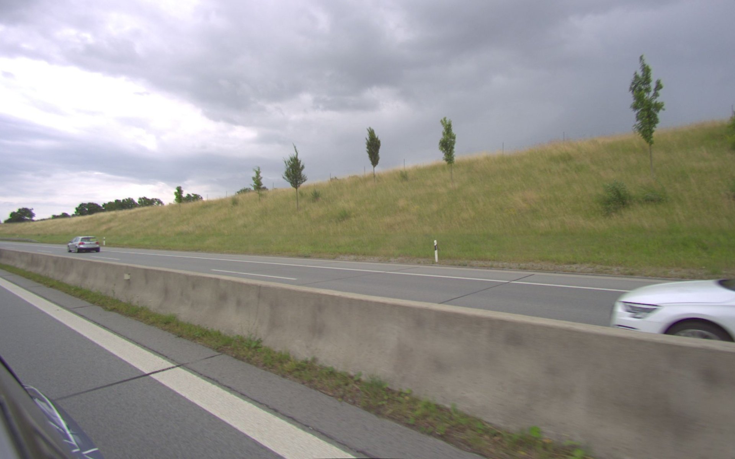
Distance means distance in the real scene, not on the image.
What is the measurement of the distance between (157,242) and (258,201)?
13130 millimetres

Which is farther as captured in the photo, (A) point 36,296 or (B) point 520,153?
(B) point 520,153

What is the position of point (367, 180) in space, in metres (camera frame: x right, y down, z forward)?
(0.66, -5.11, 42.04)

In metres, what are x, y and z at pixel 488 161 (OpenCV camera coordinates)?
(11.29, -5.81, 34.11)

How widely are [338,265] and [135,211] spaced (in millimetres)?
67765

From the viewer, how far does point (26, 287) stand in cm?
1131

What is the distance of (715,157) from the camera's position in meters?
21.3

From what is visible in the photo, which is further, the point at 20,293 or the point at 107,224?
the point at 107,224

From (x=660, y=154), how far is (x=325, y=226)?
927 inches

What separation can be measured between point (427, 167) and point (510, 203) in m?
16.1

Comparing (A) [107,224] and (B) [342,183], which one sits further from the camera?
(A) [107,224]

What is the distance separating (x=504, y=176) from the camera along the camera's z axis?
99.4ft

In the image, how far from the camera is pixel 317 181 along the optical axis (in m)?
47.2

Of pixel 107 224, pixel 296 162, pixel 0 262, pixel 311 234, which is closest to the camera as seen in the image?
pixel 0 262

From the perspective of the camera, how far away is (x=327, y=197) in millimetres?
41294

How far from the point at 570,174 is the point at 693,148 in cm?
687

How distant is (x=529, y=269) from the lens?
15943 mm

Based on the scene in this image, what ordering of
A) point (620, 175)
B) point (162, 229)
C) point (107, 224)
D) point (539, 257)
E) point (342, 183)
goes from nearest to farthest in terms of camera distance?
point (539, 257) < point (620, 175) < point (342, 183) < point (162, 229) < point (107, 224)

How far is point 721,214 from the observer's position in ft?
52.1

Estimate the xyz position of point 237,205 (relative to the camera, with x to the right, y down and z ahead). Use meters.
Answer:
(-16.71, -2.99, 51.20)

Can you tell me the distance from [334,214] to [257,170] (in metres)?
18.9

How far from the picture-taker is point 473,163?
1371 inches

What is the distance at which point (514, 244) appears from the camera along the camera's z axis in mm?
18878
